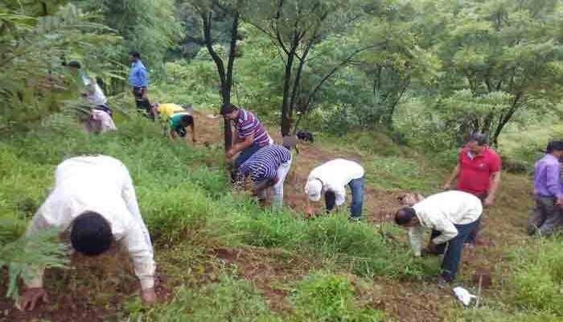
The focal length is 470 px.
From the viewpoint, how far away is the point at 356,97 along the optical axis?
12734 millimetres

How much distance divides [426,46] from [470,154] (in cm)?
669

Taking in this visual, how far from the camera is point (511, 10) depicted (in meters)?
10.6

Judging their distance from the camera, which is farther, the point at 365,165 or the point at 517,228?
the point at 365,165

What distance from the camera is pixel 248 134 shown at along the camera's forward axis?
240 inches

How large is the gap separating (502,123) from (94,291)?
1048 cm

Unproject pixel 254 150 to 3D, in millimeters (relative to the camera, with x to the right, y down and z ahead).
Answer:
(-354, -132, 6195)

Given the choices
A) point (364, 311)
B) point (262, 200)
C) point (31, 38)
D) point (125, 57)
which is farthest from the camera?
point (125, 57)

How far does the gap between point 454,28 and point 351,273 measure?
845 centimetres

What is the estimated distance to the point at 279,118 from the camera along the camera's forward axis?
1328 centimetres

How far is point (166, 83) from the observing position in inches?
639

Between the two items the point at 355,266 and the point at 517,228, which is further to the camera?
the point at 517,228

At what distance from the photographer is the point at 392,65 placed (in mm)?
10547

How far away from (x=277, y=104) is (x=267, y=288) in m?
9.92

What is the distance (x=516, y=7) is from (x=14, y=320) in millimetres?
11347

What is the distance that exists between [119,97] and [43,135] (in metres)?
0.62

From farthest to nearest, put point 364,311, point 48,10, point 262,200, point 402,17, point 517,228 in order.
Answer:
1. point 402,17
2. point 517,228
3. point 262,200
4. point 364,311
5. point 48,10

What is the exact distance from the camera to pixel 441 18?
11.2 meters

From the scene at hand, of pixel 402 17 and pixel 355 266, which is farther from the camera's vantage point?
pixel 402 17

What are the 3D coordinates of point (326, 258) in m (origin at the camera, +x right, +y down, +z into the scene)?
(0.41, 0.88, 4.29)

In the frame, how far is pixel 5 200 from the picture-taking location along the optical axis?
3957 millimetres

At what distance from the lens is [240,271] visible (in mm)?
3729

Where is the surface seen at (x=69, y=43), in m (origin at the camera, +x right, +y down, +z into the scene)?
(-1.06, -0.59, 2.37)
